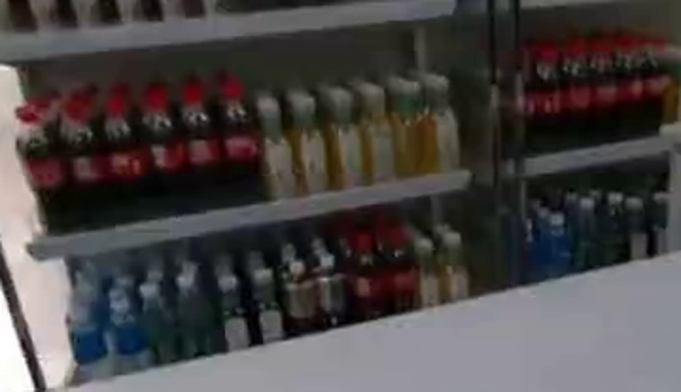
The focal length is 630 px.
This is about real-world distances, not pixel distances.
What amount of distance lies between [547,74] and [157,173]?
0.855 m

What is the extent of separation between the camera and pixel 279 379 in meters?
0.481

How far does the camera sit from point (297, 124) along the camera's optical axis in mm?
1294

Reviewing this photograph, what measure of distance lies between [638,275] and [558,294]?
3.46 inches

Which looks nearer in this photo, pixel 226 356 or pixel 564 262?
pixel 226 356

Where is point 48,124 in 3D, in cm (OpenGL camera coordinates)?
(-54.3, 13.0, -122.6)

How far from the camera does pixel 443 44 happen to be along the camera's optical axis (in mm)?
1663

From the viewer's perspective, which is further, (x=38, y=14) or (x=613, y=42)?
(x=613, y=42)

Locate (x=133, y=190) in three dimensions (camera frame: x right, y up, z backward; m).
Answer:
(-0.397, 0.008, -1.245)

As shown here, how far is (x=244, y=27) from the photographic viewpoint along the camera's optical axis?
4.003ft

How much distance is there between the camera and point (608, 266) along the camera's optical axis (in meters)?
1.491

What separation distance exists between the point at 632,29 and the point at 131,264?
146.6 centimetres

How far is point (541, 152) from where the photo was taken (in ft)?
4.596

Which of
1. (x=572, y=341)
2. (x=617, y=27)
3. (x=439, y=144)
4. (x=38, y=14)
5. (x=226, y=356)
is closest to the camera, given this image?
(x=572, y=341)

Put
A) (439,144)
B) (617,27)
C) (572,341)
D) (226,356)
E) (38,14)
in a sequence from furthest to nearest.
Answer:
(617,27) → (439,144) → (38,14) → (226,356) → (572,341)

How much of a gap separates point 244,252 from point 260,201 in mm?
230

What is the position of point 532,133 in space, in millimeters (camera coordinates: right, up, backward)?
(438, 141, -1413)

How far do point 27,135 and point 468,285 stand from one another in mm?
946

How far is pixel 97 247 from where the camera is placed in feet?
4.033

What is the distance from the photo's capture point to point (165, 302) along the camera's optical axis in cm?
129.7

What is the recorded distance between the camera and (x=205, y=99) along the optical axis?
1.285 m

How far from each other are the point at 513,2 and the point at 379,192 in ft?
1.467

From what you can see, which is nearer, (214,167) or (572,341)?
(572,341)
